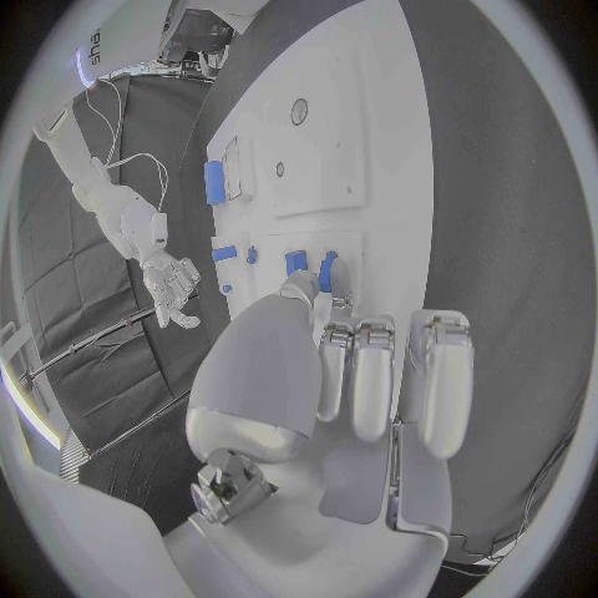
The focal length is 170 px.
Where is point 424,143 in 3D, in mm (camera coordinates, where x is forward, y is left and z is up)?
(76, -79, 82)

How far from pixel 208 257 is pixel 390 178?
451 millimetres

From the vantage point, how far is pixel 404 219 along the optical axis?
101 mm

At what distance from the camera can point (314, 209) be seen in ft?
0.468

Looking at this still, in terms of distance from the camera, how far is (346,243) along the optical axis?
0.429ft

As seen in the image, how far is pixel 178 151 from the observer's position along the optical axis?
0.788m

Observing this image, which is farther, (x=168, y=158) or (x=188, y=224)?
(x=168, y=158)

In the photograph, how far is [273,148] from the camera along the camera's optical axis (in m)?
0.157

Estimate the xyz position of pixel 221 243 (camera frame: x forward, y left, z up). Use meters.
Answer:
(0.291, 0.154, 0.085)

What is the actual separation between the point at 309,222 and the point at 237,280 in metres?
0.171

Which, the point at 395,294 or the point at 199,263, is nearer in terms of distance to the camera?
the point at 395,294

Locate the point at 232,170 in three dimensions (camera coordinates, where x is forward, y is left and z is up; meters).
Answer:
(0.202, 0.100, 0.147)

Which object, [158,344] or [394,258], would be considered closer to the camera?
[394,258]

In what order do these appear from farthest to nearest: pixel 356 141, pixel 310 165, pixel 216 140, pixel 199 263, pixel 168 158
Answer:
pixel 168 158 → pixel 199 263 → pixel 216 140 → pixel 310 165 → pixel 356 141

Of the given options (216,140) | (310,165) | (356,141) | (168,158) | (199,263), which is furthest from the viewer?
(168,158)

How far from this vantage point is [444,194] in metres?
0.081

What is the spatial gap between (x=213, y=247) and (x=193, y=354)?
1.028 meters

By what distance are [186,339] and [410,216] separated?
129.4cm

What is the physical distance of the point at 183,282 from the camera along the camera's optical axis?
29.5 cm

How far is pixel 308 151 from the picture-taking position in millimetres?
129

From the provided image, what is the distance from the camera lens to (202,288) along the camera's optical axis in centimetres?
55.2

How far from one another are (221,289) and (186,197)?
405mm

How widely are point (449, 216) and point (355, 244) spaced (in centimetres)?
7.2
